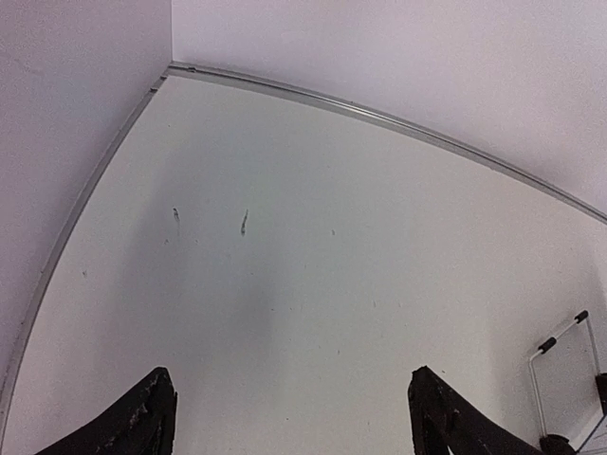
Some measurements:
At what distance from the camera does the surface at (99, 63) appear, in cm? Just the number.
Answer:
24.6
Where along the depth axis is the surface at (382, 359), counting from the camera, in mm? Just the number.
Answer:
251
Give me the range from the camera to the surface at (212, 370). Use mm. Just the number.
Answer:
221
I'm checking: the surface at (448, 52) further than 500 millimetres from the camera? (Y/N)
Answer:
N.
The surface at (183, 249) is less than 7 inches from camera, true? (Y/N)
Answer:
N.
